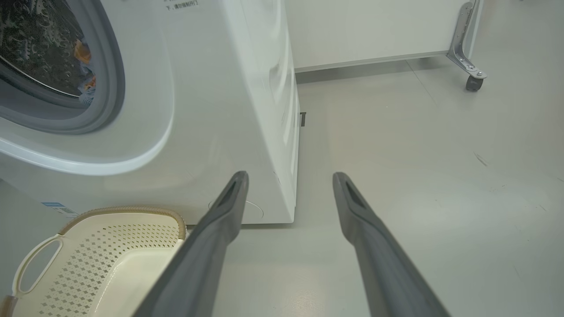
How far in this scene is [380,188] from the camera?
0.53 metres

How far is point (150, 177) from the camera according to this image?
1.240 ft

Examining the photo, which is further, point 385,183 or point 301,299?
point 385,183

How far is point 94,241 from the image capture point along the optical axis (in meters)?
0.46

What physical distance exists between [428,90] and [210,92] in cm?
83.1

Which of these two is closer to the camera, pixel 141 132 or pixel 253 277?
pixel 141 132

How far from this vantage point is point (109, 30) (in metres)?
0.22

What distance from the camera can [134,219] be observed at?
44.1 cm

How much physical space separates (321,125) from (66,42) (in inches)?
29.03

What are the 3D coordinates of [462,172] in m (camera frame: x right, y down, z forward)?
(0.450, 0.037, 0.520)

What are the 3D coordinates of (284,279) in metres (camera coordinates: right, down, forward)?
(0.008, 0.244, 0.429)

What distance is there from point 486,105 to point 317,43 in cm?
60.2

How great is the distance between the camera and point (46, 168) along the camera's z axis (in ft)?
1.24

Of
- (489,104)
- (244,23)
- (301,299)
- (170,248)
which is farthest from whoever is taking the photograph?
(489,104)

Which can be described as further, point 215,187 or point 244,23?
point 215,187

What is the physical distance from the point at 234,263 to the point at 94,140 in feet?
1.16

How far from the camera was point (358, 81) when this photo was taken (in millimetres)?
913

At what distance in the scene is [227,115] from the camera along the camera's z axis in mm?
272

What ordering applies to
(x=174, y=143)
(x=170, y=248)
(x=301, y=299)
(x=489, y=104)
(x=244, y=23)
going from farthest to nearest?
(x=489, y=104), (x=170, y=248), (x=301, y=299), (x=174, y=143), (x=244, y=23)

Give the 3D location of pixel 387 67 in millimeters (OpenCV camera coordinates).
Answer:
(474, -399, 951)

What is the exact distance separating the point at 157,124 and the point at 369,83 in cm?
83.2

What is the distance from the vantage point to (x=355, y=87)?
0.88m

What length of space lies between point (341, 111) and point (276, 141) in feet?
1.67
